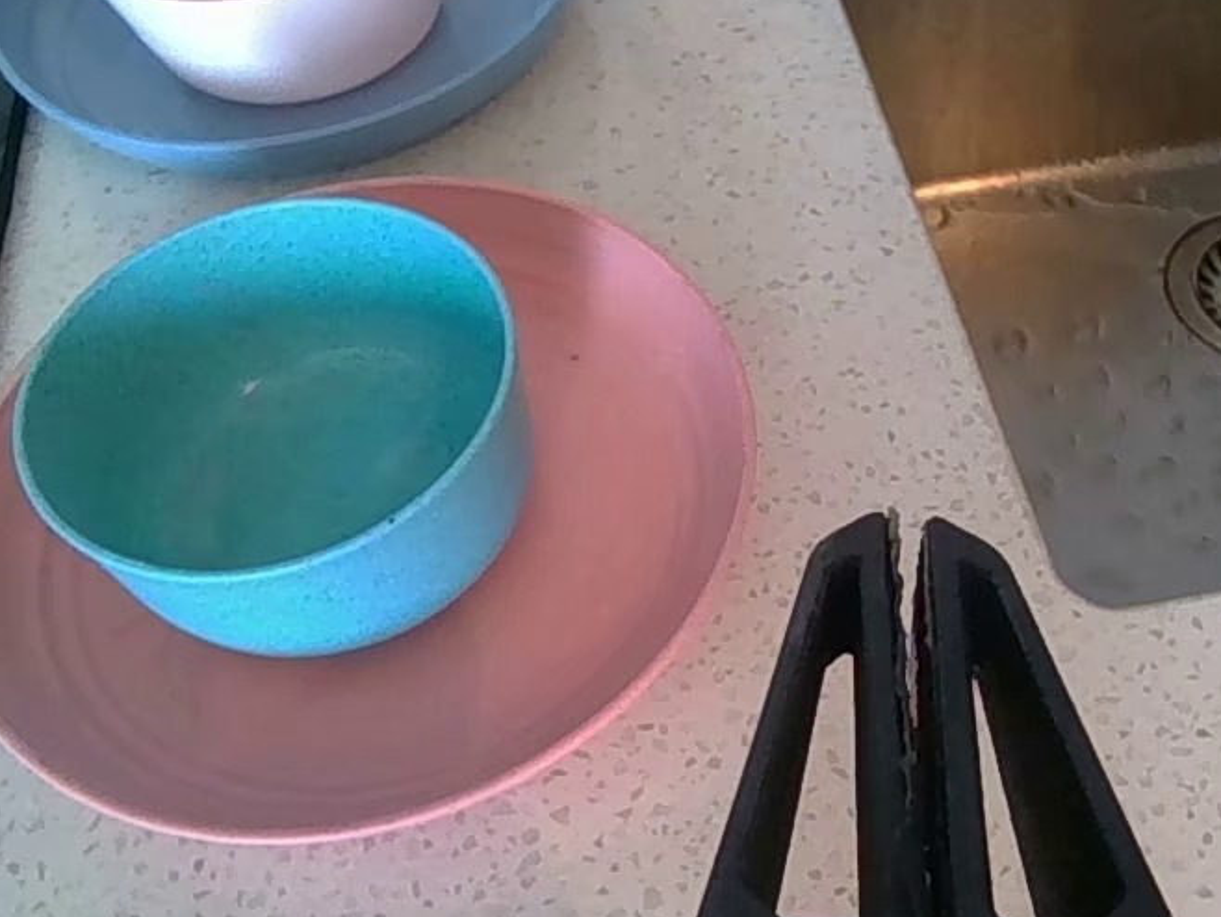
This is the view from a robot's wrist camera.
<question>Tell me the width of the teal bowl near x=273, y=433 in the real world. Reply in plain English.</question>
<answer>The width across the teal bowl near x=273, y=433 works out to 11.4cm.</answer>
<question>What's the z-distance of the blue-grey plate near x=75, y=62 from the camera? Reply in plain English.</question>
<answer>The camera is separated from the blue-grey plate near x=75, y=62 by 39.6cm.</answer>
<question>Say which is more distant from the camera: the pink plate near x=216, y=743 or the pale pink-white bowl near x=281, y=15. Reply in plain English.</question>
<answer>When the pink plate near x=216, y=743 and the pale pink-white bowl near x=281, y=15 are compared by camera distance, the farther is the pale pink-white bowl.</answer>
